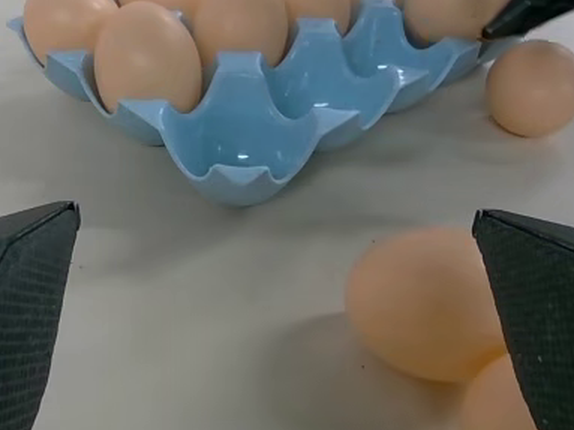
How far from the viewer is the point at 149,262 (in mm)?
184

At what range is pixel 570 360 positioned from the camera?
0.258 ft

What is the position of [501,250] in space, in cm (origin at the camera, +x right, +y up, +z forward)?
(3.4, -0.6, 9.9)

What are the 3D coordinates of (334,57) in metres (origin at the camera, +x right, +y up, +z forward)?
(0.018, 0.061, 0.229)

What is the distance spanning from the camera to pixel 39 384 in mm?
81

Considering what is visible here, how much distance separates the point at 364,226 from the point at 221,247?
0.054 meters

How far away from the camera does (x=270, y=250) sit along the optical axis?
0.645ft

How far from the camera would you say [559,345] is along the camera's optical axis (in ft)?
0.265

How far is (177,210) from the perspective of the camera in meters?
0.207

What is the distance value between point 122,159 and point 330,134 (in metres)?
0.084

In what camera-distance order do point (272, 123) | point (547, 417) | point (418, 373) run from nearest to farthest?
1. point (547, 417)
2. point (418, 373)
3. point (272, 123)

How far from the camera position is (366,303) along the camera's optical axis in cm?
15.0

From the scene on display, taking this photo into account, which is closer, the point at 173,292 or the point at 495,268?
the point at 495,268

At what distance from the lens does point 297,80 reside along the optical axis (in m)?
0.226

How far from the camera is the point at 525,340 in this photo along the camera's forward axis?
9.0 cm

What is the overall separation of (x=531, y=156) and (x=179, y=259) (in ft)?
0.536

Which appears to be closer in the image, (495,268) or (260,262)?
(495,268)

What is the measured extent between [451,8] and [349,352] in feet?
0.558

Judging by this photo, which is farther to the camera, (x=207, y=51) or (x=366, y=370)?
(x=207, y=51)

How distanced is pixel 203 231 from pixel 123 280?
0.113ft

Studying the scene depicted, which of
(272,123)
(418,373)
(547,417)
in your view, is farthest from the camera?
(272,123)

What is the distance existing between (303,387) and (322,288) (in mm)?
38

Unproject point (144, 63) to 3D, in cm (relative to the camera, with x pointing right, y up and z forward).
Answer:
(-4.8, 5.2, 19.6)
